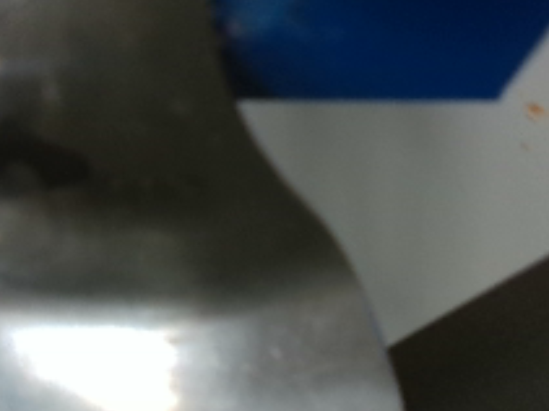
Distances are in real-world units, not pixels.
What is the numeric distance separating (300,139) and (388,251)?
0.129 feet

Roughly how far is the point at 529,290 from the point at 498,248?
23.2 centimetres

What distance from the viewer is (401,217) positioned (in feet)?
0.623

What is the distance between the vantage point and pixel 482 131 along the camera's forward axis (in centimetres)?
18.3

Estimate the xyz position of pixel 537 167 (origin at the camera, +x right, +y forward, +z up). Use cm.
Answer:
(6.3, 19.0, 0.9)

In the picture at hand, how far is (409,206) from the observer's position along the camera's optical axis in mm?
189

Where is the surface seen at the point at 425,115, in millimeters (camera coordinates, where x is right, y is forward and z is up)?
(34, 179, 20)

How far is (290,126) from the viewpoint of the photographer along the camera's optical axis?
17.4 centimetres

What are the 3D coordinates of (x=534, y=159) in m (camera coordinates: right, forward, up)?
(0.062, 0.189, 0.011)

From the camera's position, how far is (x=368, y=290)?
199 mm

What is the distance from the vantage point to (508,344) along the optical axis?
0.393 metres

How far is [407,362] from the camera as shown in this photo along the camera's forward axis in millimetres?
418

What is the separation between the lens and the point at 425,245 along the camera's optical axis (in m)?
0.195

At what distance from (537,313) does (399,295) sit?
226 millimetres

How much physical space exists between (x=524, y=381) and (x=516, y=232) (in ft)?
0.651

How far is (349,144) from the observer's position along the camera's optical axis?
0.581 feet

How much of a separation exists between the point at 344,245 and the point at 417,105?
3.8 centimetres
